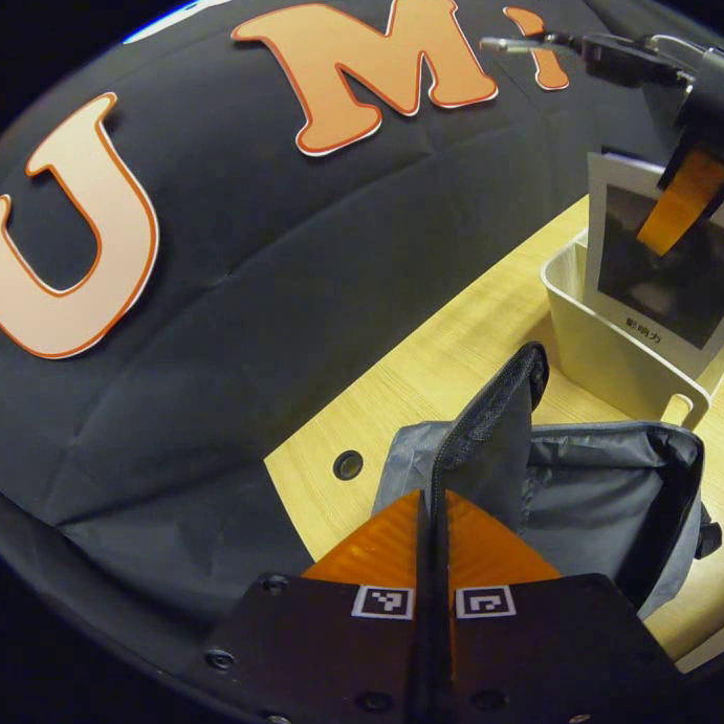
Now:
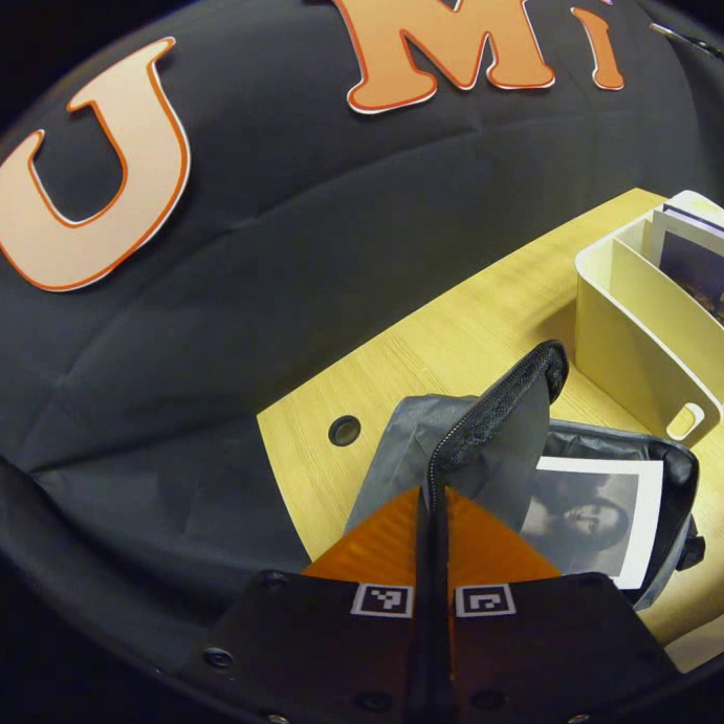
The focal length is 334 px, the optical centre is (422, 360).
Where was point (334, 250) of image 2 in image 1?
[311, 293]
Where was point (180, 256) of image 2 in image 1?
[165, 315]
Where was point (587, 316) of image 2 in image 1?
[563, 324]
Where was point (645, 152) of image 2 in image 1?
[603, 147]
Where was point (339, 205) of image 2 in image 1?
[308, 250]
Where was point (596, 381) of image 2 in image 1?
[582, 385]
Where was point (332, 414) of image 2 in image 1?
[335, 451]
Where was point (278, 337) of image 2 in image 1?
[271, 382]
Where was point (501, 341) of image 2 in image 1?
[487, 359]
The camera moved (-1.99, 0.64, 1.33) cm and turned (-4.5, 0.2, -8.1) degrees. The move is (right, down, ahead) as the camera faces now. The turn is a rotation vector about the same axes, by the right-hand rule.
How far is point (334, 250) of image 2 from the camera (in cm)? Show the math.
In image 1: (311, 293)
Lens distortion: too large to triangulate
Estimated depth ≈ 41.7 cm
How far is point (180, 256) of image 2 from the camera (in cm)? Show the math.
In image 1: (165, 315)
Lens distortion: too large to triangulate
Estimated depth ≈ 28.2 cm
